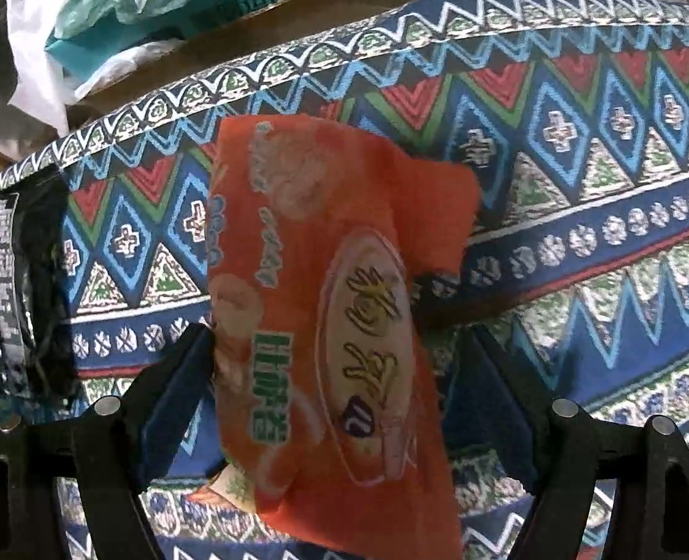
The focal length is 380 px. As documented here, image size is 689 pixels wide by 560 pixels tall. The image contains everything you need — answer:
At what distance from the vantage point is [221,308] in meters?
0.10

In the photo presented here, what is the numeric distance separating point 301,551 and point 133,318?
0.12 meters

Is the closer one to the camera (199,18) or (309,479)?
(309,479)

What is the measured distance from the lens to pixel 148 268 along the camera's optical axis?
0.459ft

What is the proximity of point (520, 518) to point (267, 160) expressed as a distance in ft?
0.52

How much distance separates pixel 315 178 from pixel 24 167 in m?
0.17

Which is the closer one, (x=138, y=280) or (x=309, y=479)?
(x=309, y=479)

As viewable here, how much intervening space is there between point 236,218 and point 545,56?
0.423 ft

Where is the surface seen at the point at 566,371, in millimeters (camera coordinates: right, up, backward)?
(81, -36, -120)

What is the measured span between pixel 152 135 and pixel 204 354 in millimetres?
92

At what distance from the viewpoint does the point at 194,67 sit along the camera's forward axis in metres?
0.24

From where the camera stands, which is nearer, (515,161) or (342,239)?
(342,239)

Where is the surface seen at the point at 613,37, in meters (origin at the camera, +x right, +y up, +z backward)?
(0.119, 0.100, -0.107)

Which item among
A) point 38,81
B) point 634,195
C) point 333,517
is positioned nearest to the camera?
point 333,517

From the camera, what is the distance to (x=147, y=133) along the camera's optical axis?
0.13 metres

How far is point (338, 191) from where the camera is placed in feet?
0.33

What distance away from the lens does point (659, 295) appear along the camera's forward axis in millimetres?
115

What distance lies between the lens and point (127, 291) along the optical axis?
141 mm

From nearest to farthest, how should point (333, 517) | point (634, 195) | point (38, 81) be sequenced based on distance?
point (333, 517), point (634, 195), point (38, 81)

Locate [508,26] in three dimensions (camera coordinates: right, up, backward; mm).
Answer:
(65, 96, -113)

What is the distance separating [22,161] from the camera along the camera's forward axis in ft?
0.47

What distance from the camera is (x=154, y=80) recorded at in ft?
0.78

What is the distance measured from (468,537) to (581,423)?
87 mm
